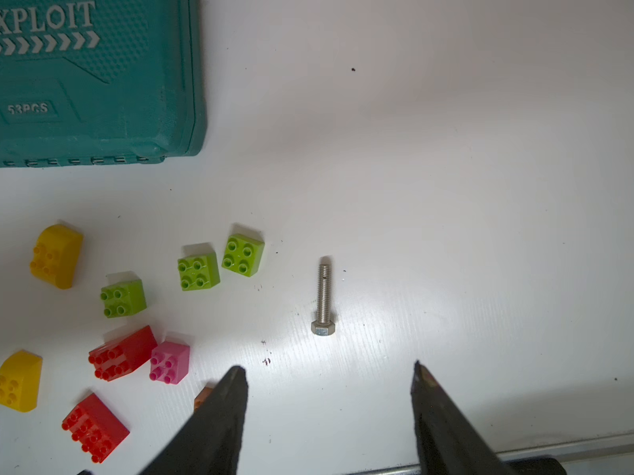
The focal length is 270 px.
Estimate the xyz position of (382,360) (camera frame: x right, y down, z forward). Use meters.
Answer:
(0.070, 0.121, 0.280)

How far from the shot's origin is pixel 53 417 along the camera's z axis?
0.34 metres

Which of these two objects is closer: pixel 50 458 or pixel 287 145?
pixel 287 145

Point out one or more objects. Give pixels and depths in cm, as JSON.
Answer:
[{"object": "bolt", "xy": [323, 300], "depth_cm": 27.3}]

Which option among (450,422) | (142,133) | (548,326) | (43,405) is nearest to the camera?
(450,422)

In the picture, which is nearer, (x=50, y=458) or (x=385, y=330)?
(x=385, y=330)

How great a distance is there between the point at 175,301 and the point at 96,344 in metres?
0.11

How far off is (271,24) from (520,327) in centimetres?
37.6

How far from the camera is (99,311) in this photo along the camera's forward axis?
0.32m

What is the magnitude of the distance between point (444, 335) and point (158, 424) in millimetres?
337

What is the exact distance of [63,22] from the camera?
0.23 m

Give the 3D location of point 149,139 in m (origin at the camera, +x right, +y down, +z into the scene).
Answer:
(-0.145, -0.079, 0.235)

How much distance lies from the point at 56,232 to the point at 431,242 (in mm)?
401

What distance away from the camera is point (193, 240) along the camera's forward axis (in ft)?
0.96

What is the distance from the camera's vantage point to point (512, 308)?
0.26 metres

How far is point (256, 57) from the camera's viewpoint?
0.27m

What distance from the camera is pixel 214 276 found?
0.931 feet

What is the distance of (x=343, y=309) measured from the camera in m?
0.28
